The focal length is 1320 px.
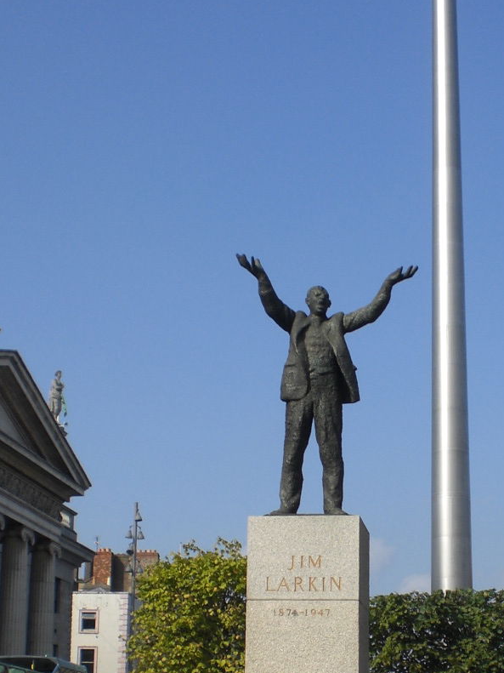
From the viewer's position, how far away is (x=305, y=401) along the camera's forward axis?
15.5m

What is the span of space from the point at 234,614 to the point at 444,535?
93.4ft

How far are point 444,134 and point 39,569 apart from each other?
26.9m

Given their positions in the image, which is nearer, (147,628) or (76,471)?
(147,628)

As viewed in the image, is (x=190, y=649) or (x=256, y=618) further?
(x=190, y=649)

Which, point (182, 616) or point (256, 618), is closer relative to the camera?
point (256, 618)

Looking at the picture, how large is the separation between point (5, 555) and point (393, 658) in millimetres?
28397

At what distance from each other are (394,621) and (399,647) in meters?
1.47

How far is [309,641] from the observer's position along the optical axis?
14.1 meters

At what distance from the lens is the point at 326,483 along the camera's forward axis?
49.5 feet

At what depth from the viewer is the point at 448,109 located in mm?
57959

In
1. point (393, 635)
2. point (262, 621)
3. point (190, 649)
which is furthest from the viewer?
point (393, 635)

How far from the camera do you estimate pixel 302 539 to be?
1443 cm

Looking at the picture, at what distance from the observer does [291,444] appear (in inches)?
606

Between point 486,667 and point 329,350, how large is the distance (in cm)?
1730

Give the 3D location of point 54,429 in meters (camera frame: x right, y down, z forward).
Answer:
(-8.59, 4.05, 57.54)

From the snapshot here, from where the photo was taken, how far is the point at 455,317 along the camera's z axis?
56.4 metres

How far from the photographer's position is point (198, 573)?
27.8 m

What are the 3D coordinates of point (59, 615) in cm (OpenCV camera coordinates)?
(-987, 1428, 6680)

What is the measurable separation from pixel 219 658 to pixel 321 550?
46.9ft

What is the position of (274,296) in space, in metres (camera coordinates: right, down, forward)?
(0.26, -0.46, 15.61)

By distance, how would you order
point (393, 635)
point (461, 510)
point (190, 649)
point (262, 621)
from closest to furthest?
point (262, 621) → point (190, 649) → point (393, 635) → point (461, 510)

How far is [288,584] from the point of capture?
14.3 meters
